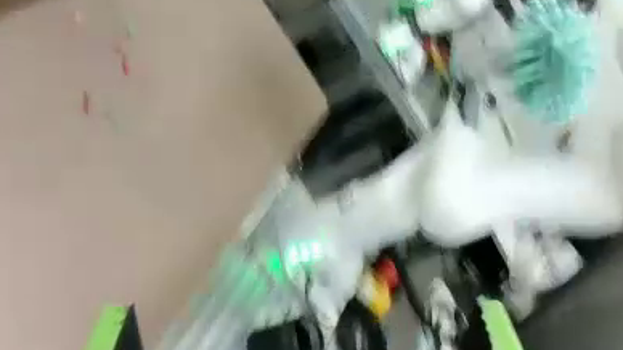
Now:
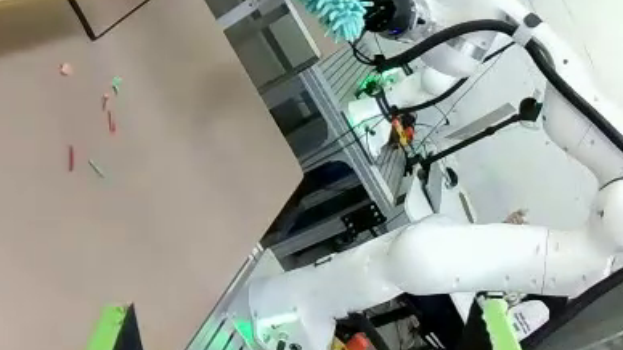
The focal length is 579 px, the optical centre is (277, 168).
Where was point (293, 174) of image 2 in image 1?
[317, 106]
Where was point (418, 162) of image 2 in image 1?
[453, 87]
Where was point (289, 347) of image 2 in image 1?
[318, 284]
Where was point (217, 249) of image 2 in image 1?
[238, 185]
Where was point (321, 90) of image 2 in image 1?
[352, 18]
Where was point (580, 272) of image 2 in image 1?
[602, 201]
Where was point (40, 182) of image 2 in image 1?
[57, 130]
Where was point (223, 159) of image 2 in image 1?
[244, 96]
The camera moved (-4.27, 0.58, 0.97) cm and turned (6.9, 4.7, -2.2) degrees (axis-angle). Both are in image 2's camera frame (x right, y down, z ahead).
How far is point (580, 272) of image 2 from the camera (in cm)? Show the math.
In image 1: (602, 201)
Lens distortion: too large to triangulate
Estimated depth ≈ 79.7 cm
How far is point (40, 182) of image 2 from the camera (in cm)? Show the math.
In image 1: (57, 130)
Lens distortion: too large to triangulate
Estimated depth ≈ 59.2 cm
